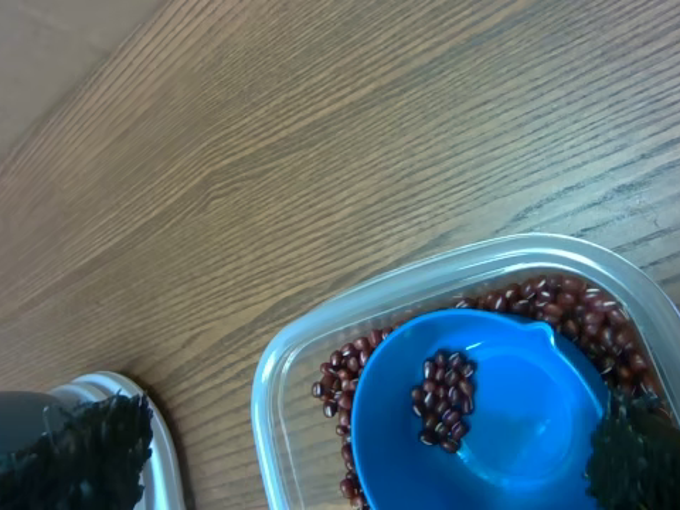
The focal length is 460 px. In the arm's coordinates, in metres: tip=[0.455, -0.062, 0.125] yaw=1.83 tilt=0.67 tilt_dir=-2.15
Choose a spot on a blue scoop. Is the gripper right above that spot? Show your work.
Blue scoop: at (514, 468)
Where the gripper would land: (494, 353)
Offset right in the picture ≈ 0.007 m
Offset up in the picture ≈ -0.042 m
Picture right, in the arm's axes = (cos(yaw), sin(yaw)) = (cos(1.83), sin(1.83)) = (-0.256, 0.967)
Picture up, in the arm's axes = (-sin(yaw), cos(yaw)) = (-0.967, -0.256)
Move = offset right · picture right + offset up · picture up = 0.007 · (-0.256, 0.967) + (-0.042) · (-0.967, -0.256) = (0.039, 0.018) m
Target = tip + move = (0.455, -0.062) + (0.039, 0.018) = (0.494, -0.044) m
Length of the move = √(0.039² + 0.018²) = 0.043 m
Lined up (within 0.02 m)? 0.043 ≥ 0.02, so no
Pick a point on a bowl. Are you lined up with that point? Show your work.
Bowl: at (282, 374)
Where the gripper would land: (494, 353)
Offset right in the picture ≈ -0.082 m
Offset up in the picture ≈ -0.011 m
Picture right, in the arm's axes = (cos(yaw), sin(yaw)) = (cos(1.83), sin(1.83)) = (-0.256, 0.967)
Picture up, in the arm's axes = (-sin(yaw), cos(yaw)) = (-0.967, -0.256)
Move = offset right · picture right + offset up · picture up = -0.082 · (-0.256, 0.967) + (-0.011) · (-0.967, -0.256) = (0.032, -0.076) m
Target = tip + move = (0.455, -0.062) + (0.032, -0.076) = (0.487, -0.138) m
Length of the move = √(0.032² + (-0.076)²) = 0.082 m
Lined up (within 0.02 m)? 0.082 ≥ 0.02, so no
